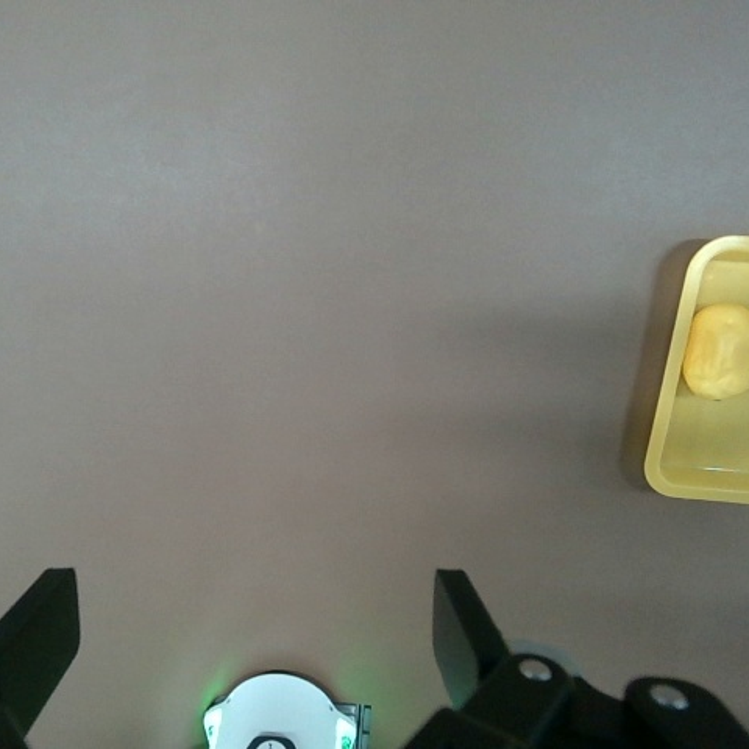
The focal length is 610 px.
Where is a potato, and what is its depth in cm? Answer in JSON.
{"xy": [724, 350], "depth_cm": 56.4}
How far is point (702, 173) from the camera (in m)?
0.563
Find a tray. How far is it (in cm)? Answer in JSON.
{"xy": [727, 467], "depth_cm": 62.7}
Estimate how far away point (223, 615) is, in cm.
71.9
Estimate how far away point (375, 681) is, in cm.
72.0
